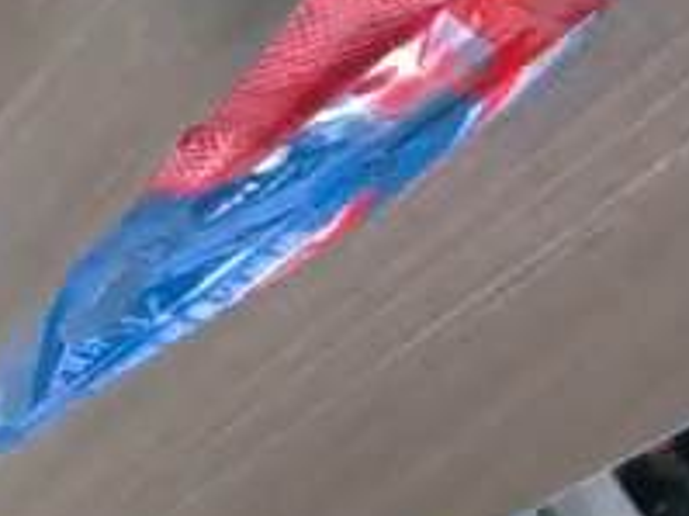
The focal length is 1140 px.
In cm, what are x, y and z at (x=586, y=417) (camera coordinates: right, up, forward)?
(6.8, -4.6, 33.5)

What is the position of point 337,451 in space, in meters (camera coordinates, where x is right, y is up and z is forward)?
(-0.004, -0.064, 0.375)

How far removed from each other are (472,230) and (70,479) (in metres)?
0.202

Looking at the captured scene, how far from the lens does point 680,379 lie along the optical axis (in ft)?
1.047

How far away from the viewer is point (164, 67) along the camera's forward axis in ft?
1.101

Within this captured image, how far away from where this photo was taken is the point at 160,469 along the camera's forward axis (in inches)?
16.18

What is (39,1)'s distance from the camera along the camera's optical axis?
1.125 ft

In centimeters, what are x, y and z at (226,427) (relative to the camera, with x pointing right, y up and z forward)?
(-4.2, -5.8, 38.9)

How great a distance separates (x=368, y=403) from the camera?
36.2 centimetres

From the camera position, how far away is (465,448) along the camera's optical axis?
0.356 meters

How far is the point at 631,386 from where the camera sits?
325mm

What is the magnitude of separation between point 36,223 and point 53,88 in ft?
0.171

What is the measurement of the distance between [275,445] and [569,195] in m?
0.138

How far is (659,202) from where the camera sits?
0.299 meters

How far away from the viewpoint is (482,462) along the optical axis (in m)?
0.355

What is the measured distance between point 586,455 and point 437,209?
86mm
